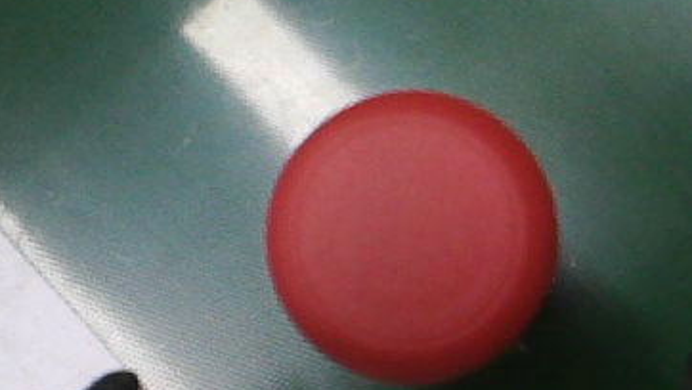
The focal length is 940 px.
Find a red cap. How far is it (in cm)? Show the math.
Location: (415, 238)
Opposite edges: (317, 346), (510, 126)
Size in pixels = √((510 − 317)² + (346 − 126)²) = 293 px
Physical size ≈ 3.7 cm
Depth = focal length × physical size / size in pixels = 940 × 3.7 / 293 = 11.9 cm
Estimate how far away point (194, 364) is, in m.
0.196
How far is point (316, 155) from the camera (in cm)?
12.2
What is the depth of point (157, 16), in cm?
21.4
